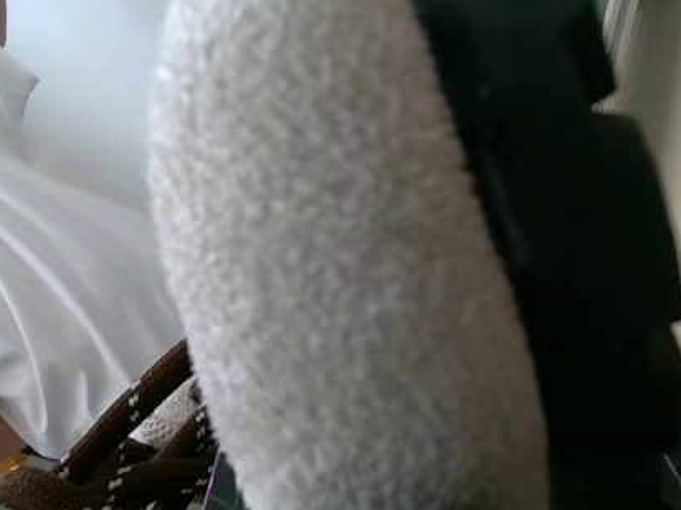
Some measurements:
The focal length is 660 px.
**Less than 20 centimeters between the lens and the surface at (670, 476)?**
Yes

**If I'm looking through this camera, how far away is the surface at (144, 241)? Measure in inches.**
39.1 inches

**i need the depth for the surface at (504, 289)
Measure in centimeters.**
6.2 centimeters

